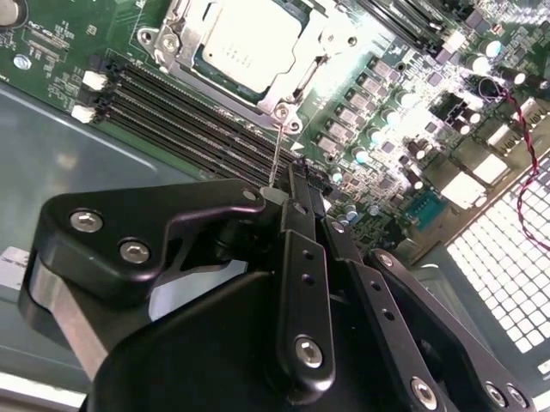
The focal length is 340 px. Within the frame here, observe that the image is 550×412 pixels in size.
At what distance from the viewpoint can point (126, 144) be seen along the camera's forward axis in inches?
8.17

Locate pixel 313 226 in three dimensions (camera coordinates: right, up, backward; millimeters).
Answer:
(14, -8, -117)

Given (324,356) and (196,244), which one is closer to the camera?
(324,356)

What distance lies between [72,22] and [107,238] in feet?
0.524

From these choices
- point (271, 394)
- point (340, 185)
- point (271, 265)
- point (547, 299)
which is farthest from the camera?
point (340, 185)

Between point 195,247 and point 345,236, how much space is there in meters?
0.053

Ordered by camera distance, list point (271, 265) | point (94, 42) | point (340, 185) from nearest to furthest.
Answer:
point (271, 265) → point (94, 42) → point (340, 185)

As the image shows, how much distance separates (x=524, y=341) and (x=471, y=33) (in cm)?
15.8

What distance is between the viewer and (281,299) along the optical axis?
7.5 centimetres

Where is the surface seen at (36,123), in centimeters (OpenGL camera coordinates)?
(-13.5, 4.6, -19.1)

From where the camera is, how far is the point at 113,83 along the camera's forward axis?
0.181m

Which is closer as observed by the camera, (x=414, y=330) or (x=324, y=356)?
(x=324, y=356)

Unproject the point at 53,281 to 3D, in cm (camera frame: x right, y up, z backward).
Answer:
(-4.6, -1.6, -7.1)

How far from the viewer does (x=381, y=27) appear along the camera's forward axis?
0.588 feet

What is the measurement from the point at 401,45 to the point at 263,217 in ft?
0.450

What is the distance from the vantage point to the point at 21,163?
206 mm

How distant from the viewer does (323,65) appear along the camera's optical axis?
184mm

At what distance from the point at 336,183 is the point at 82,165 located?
0.519 ft

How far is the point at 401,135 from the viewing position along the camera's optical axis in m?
0.212

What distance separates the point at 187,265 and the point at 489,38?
0.198 metres

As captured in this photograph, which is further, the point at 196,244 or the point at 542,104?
the point at 542,104

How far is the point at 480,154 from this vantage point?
0.647 feet

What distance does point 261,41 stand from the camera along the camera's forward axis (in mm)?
174
